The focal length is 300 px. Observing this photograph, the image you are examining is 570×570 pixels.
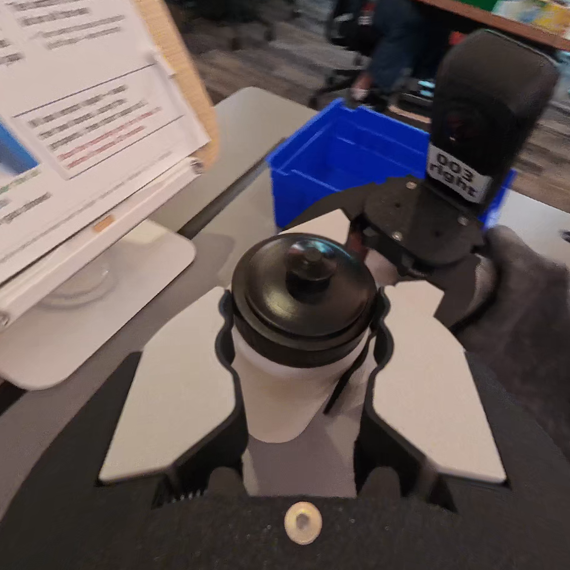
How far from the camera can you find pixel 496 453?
57mm

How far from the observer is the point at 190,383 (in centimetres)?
7.9

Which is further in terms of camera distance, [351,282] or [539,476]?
[351,282]

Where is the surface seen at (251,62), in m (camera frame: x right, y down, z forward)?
(-0.224, -1.621, 2.450)

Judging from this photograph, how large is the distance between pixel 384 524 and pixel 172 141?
320mm

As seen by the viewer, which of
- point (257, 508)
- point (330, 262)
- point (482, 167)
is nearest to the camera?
point (257, 508)

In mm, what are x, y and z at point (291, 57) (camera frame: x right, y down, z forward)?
(74, -1774, 2594)

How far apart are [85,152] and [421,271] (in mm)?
248

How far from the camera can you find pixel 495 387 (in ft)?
0.23

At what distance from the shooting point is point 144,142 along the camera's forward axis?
27.4 centimetres

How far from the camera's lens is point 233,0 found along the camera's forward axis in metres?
2.78

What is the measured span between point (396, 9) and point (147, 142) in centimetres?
189.9

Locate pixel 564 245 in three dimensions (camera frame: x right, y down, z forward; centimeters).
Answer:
(48.0, -6.5, 48.9)

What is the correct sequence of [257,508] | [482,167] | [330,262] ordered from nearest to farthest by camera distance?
1. [257,508]
2. [330,262]
3. [482,167]

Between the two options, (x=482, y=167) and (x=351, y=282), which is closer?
(x=351, y=282)

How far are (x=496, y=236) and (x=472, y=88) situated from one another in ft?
0.57

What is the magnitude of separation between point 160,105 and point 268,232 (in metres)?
0.20

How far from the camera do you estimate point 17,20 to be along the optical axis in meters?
0.21

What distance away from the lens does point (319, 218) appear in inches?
7.71

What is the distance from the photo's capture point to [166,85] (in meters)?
0.29

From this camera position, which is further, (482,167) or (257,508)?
(482,167)

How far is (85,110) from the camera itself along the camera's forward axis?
0.24 meters

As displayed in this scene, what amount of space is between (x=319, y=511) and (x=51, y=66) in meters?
0.30
